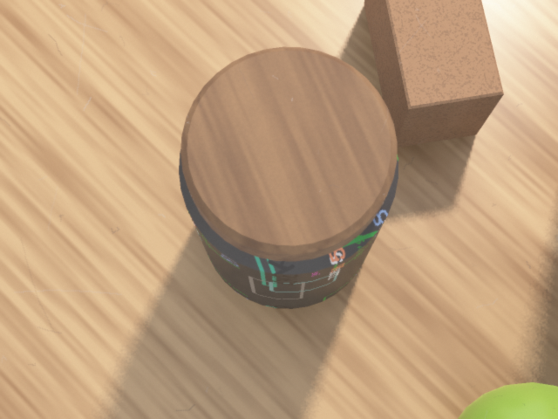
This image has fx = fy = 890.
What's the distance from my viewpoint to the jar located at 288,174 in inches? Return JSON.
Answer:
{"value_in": 9.5}
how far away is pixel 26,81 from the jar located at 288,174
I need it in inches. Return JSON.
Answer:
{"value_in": 6.5}
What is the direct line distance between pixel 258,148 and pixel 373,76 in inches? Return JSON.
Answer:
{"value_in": 5.2}
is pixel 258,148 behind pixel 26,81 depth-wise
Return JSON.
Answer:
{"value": false}
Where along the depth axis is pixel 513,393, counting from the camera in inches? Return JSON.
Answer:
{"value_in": 11.6}
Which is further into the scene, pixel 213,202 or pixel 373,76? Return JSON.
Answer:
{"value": "pixel 373,76"}
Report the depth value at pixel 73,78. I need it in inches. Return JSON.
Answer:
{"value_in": 14.3}
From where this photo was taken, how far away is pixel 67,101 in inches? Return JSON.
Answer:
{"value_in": 14.2}
